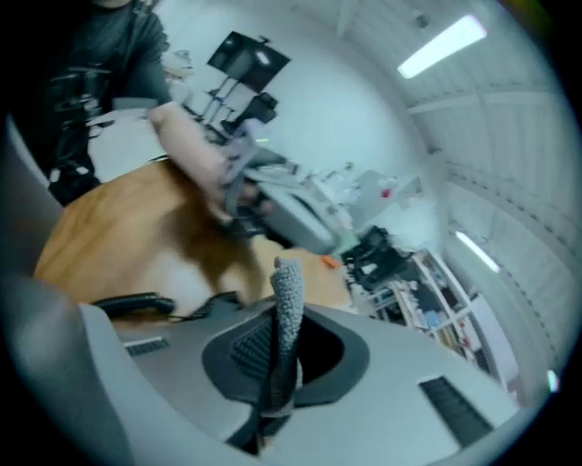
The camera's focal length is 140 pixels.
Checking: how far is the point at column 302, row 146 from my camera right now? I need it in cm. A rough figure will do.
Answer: Around 221cm.
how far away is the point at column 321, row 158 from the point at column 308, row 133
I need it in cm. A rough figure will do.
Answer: roughly 51cm
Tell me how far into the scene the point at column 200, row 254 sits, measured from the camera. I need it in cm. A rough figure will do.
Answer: Depth: 16cm.
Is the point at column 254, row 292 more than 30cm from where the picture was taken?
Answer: No
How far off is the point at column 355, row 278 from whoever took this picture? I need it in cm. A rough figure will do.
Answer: 182cm, roughly.
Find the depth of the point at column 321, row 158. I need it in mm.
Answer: 2260mm.
